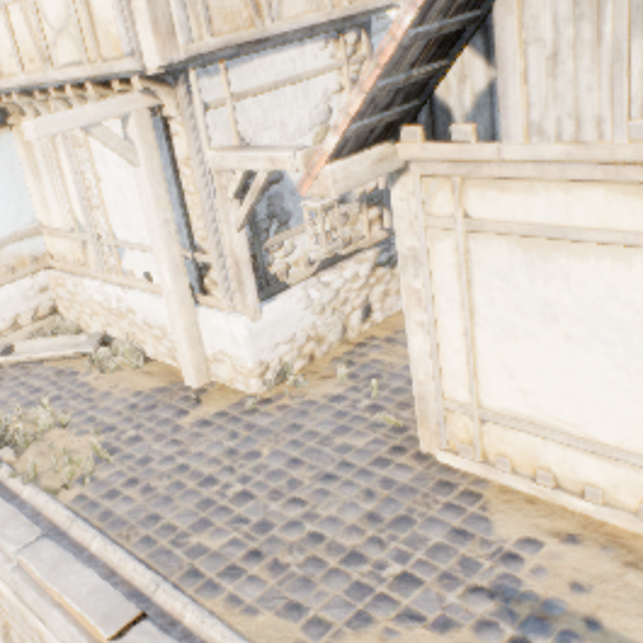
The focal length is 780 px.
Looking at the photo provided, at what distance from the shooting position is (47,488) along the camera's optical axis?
26.2 ft

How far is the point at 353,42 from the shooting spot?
400 inches

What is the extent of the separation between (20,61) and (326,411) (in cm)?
589

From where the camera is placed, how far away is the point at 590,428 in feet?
21.4

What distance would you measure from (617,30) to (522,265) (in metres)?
1.86

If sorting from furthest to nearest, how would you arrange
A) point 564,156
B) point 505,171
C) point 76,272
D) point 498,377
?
1. point 76,272
2. point 498,377
3. point 505,171
4. point 564,156

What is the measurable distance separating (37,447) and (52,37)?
194 inches

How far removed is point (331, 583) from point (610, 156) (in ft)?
12.5

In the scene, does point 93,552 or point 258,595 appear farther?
point 93,552

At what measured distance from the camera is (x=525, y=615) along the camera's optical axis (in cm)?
587

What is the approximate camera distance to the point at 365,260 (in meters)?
10.7

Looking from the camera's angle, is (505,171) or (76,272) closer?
(505,171)

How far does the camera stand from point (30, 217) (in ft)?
40.7

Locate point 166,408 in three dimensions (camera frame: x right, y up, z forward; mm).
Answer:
(-2005, -1115, 9587)

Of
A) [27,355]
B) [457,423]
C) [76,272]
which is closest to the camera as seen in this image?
[457,423]

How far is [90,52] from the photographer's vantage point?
8.48 m

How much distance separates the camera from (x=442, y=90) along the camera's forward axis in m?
6.10

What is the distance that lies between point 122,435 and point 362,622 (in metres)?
4.26

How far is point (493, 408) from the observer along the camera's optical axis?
281 inches

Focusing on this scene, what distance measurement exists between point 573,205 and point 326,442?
12.2ft

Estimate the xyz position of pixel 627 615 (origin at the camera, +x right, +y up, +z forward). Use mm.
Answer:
(2103, -2085, 5777)

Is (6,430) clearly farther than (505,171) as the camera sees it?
Yes

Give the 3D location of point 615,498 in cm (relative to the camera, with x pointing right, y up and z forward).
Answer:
(231, -145, 662)
